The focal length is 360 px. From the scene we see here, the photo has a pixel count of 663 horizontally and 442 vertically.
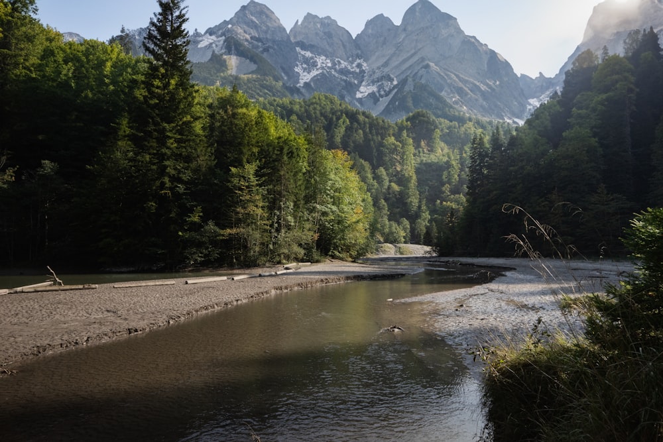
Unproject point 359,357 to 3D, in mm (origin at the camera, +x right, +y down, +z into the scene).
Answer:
(722, 3499, 9102)

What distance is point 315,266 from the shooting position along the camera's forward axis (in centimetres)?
3866

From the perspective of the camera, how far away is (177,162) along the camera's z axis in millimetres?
34031

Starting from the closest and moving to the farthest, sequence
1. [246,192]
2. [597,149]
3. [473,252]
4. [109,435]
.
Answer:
[109,435] < [246,192] < [597,149] < [473,252]

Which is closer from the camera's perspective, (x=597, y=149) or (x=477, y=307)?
(x=477, y=307)

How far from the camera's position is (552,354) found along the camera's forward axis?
4582mm

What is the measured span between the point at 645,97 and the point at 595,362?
87.1 metres

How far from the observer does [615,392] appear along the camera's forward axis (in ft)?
9.83

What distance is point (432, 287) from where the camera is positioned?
23.5m

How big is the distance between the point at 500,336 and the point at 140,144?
114 ft

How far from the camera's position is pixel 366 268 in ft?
124

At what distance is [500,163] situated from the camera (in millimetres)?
65188

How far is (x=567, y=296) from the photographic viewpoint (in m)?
4.54

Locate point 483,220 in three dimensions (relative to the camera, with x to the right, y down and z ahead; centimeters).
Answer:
(2749, -12, 6419)

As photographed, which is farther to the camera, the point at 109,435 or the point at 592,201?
the point at 592,201

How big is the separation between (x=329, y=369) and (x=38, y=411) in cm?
542

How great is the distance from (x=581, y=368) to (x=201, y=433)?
203 inches

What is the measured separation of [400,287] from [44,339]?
1912 centimetres

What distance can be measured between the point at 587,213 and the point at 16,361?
52.2 metres

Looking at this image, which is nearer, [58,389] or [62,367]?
[58,389]

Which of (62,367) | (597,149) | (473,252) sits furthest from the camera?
(473,252)

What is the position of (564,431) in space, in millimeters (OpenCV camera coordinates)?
(2291, 2072, 3492)

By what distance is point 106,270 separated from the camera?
30781mm
